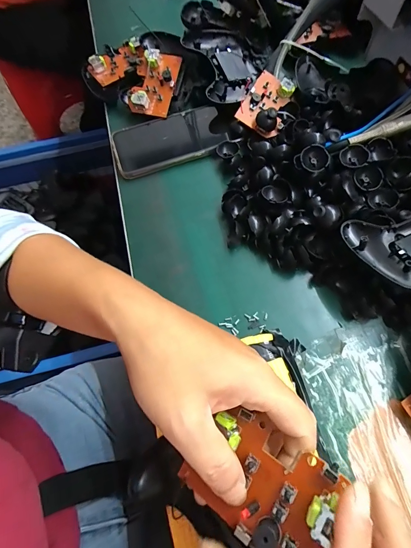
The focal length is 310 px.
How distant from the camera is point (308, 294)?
313mm

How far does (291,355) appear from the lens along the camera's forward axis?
0.284m

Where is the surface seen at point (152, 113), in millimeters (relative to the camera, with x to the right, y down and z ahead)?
(-71, -216, 397)

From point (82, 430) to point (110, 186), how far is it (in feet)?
2.429

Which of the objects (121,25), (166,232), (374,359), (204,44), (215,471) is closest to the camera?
(215,471)

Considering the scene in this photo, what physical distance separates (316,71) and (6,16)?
2.736 ft

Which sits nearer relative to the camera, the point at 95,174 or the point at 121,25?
the point at 121,25

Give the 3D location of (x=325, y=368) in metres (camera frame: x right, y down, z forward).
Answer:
(0.111, 0.086, 0.282)

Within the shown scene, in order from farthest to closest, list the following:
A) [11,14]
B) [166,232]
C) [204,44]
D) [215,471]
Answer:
1. [11,14]
2. [204,44]
3. [166,232]
4. [215,471]

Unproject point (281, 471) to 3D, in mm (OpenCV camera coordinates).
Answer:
(42, 105, 171)

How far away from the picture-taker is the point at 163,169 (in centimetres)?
37.7

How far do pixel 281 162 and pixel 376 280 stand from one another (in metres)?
0.160

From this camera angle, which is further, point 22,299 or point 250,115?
point 250,115

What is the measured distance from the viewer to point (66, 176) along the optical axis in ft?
3.172

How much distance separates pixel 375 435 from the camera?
261mm

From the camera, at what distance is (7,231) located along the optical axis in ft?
0.736

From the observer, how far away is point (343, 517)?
5.38 inches

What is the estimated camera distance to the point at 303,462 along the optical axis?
16.8cm

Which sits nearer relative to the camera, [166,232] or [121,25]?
[166,232]

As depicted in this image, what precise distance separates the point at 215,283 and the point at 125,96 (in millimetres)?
291

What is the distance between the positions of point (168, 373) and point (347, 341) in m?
0.205

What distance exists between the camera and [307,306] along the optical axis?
12.12 inches

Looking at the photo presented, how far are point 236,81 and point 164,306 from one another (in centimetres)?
35.1
